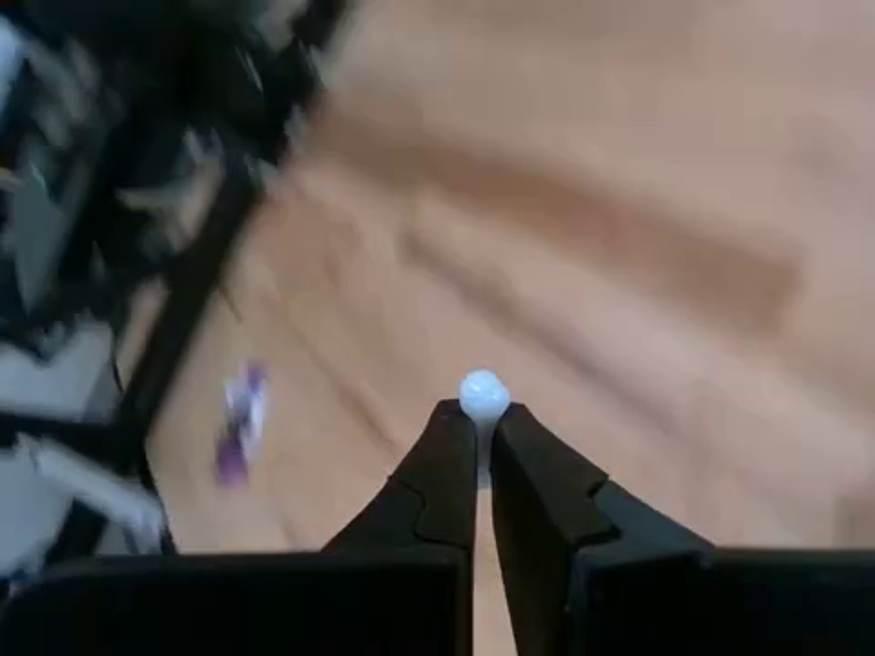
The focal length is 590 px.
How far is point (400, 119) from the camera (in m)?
0.429
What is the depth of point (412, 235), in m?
0.384
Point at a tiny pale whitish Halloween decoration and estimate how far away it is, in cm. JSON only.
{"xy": [237, 445], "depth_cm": 46.4}
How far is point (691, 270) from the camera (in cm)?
24.7
